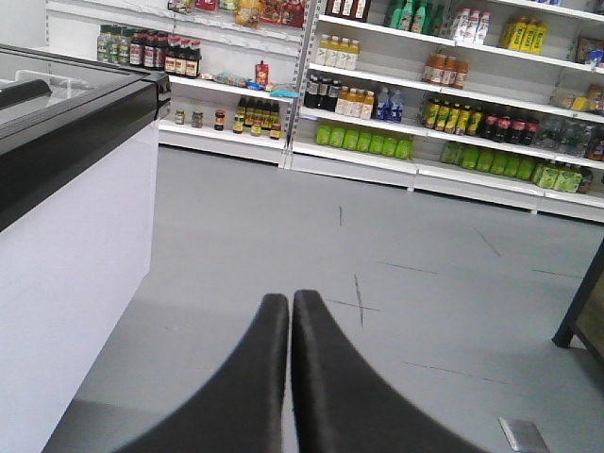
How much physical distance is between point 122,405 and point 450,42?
2791mm

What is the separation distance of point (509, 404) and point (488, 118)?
7.103 feet

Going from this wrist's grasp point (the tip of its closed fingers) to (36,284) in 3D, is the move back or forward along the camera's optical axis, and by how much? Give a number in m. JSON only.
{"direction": "forward", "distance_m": 0.489}

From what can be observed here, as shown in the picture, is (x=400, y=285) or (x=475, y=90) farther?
(x=475, y=90)

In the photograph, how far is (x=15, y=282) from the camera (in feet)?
1.83

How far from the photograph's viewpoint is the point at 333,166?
3225mm

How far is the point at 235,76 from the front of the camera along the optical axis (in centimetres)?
319.0

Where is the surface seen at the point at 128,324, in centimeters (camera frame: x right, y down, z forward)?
(-51.7, 37.4, 150.0)

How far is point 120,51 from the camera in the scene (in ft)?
10.16

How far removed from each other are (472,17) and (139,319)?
8.857ft

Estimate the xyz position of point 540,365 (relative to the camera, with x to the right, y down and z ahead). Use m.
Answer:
(0.894, 0.569, 1.692)

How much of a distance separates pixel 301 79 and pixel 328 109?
30.7cm

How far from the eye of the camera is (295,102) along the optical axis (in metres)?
3.38

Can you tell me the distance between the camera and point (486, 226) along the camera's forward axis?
2.89m

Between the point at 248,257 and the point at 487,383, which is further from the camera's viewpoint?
the point at 248,257

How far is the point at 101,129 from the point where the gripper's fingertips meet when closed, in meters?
0.65

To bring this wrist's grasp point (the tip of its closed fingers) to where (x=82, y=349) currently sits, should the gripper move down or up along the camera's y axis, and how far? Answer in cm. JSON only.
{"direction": "down", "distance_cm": 22.0}

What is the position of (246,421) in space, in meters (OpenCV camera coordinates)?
(-0.006, 0.030, 0.066)

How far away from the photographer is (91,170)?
72.2cm

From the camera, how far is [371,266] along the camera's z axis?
215.0cm

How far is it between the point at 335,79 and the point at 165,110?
2375 millimetres

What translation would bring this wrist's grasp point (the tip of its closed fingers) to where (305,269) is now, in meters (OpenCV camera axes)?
(0.061, 0.240, 1.894)

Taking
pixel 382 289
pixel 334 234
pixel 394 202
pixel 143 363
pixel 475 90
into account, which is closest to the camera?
pixel 143 363

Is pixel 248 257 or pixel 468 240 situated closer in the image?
pixel 248 257

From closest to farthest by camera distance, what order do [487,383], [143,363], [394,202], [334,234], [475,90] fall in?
[143,363], [487,383], [334,234], [394,202], [475,90]

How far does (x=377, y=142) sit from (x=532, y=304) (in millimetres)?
1601

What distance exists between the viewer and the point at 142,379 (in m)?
1.30
